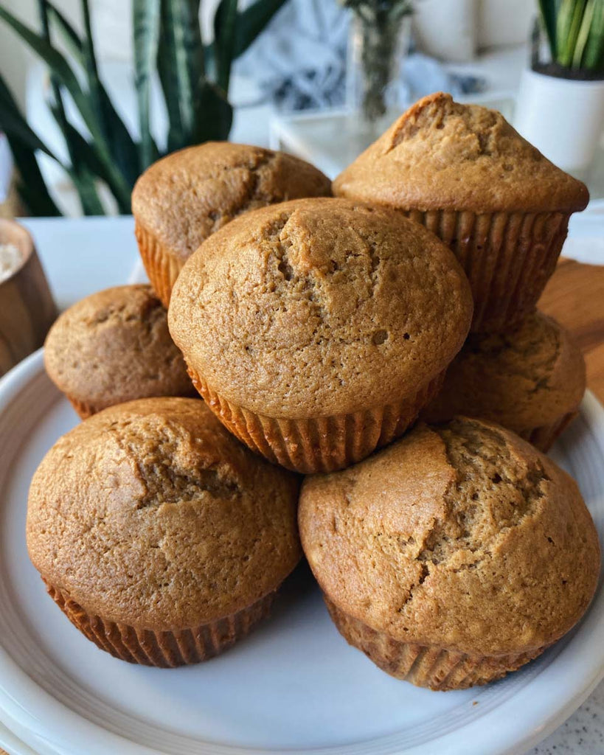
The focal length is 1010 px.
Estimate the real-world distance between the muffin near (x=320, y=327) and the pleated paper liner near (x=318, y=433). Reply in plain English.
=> It's about 1.2 in.
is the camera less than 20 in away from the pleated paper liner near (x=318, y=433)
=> yep
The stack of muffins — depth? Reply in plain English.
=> The depth is 9.8 in.
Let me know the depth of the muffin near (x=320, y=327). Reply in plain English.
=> About 9.7 in from the camera.
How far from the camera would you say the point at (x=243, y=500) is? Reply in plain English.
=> It's about 10.6 in away.
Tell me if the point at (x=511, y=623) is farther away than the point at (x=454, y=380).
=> nope
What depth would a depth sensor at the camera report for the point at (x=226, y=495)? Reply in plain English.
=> Looks like 10.6 in.
